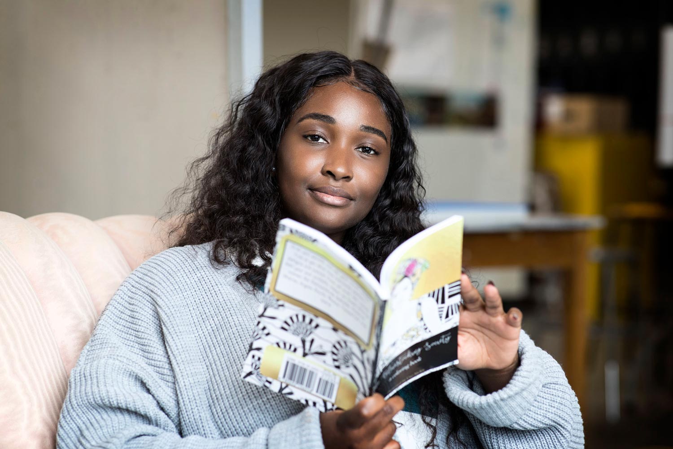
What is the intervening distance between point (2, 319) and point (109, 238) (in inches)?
12.2

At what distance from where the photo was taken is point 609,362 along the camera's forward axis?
3689 mm

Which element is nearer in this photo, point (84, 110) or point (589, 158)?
point (84, 110)

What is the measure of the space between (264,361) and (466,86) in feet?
13.3

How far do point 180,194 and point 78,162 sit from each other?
0.39m

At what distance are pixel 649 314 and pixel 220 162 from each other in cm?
458

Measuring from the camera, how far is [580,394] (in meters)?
2.76

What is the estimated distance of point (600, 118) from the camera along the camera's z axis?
5465 millimetres

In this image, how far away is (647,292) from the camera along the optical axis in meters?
5.23

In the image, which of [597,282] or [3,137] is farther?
[597,282]

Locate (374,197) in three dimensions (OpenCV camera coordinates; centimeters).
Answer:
(6, -4, 102)

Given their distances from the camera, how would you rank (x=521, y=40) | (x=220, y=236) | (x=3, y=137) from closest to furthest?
(x=220, y=236), (x=3, y=137), (x=521, y=40)

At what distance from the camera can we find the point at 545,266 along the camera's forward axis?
111 inches

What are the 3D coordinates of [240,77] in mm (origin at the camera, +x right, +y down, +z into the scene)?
(-255, -392, 1702)

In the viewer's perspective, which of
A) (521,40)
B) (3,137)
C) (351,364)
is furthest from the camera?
(521,40)

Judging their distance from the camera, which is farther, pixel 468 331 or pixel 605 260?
pixel 605 260

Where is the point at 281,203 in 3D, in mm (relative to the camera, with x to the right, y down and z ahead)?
(-91, -35, 1060)

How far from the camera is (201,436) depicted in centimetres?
86

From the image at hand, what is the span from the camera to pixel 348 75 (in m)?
1.05

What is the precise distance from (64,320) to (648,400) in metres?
2.87

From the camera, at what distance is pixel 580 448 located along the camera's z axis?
93 centimetres

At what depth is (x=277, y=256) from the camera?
692 millimetres

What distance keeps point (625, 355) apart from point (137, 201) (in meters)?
3.25
